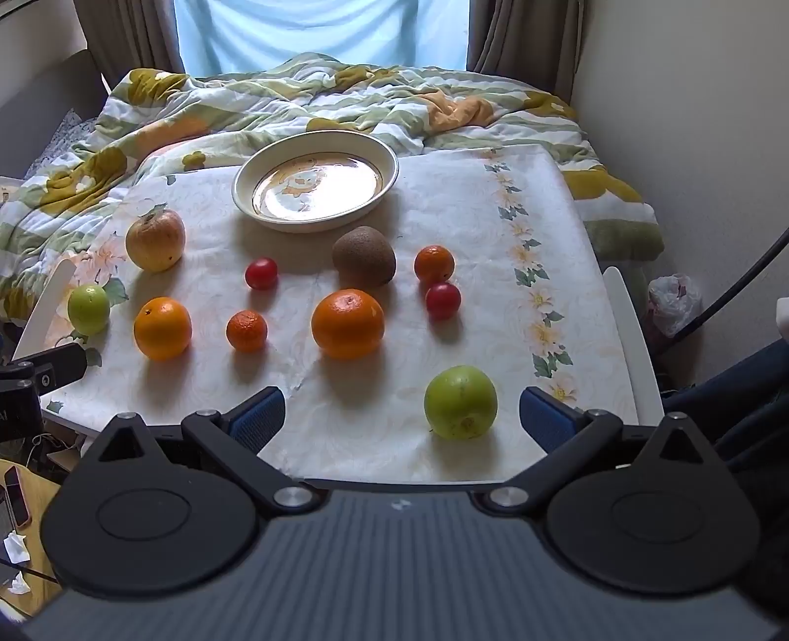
Query: Which is nearer to the camera, would you say: the green apple at (461, 402) or the small table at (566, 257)?
Result: green apple
Query: Can I get the width of the brown kiwi? In cm, please. Digits only.
Result: 5.4
Query: In terms of depth, which comes first from the camera: the yellowish apple at (155, 240) or the empty cream bowl?
Result: yellowish apple
Query: Let me check the distance from the rumpled quilt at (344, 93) to the green apple at (461, 402). In cm, please. Digits only.
Result: 112.6
